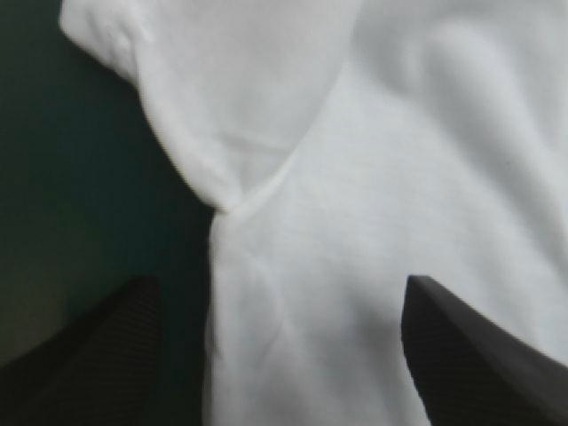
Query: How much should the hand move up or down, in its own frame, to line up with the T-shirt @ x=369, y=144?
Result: The up/down move of the end effector in its own frame that lines it up with the T-shirt @ x=369, y=144 is 37 mm up.
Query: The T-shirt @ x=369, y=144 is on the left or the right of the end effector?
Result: For alignment with the T-shirt, the direction of travel is right.
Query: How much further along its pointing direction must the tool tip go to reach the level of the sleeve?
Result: The forward offset of the sleeve from the gripper's fingertips along the gripper's pointing direction is 34 mm.
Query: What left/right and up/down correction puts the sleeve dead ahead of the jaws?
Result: Before approaching the sleeve, the arm must first move 15 mm left and 58 mm up.
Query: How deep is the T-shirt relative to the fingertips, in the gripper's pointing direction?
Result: Only counting the approach direction, the T-shirt is forward of the fingertip plane by 33 mm.
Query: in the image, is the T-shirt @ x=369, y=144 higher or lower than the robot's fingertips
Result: In the image, the T-shirt @ x=369, y=144 appears higher than the robot's fingertips.
